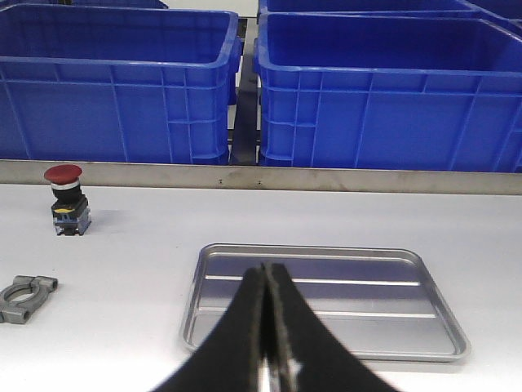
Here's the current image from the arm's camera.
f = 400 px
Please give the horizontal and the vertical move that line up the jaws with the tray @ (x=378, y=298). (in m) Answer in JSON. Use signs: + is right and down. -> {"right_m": 0.109, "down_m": 0.164}
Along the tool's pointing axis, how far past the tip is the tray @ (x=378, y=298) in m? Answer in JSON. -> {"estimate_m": 0.226}
